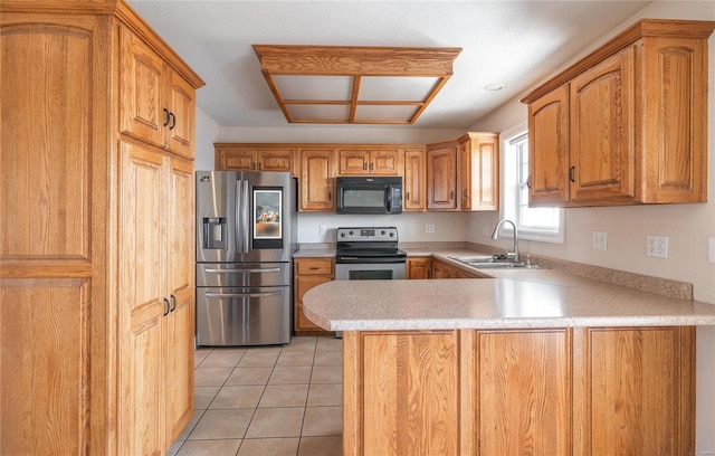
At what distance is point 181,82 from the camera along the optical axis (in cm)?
190

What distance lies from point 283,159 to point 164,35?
6.40ft

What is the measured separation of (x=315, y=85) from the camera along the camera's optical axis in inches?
105

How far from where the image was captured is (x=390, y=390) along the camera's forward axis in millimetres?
1378

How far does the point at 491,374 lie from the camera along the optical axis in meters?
1.40

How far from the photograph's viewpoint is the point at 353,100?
294 centimetres

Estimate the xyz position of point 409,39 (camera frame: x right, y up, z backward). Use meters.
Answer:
(0.33, 1.21, -2.25)

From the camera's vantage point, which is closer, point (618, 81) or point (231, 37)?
point (618, 81)

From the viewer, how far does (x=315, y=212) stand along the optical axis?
172 inches

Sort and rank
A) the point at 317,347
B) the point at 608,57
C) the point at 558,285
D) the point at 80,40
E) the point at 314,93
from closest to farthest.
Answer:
the point at 80,40, the point at 608,57, the point at 558,285, the point at 314,93, the point at 317,347

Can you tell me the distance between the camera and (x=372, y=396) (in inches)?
54.1

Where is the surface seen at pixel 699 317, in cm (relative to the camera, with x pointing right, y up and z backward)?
(133, -35, -135)

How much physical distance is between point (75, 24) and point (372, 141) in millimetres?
3329

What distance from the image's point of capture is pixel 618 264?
79.7 inches

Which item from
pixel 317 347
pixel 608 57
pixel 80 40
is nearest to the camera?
pixel 80 40

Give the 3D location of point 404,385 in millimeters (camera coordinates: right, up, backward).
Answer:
(188, -622, -1382)

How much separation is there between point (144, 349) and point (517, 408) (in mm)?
1620

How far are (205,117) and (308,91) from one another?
5.38 ft

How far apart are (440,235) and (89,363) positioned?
150 inches

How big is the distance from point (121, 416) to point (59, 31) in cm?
152

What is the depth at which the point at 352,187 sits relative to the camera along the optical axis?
158 inches

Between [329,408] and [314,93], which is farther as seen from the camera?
[314,93]

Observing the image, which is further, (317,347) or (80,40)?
(317,347)
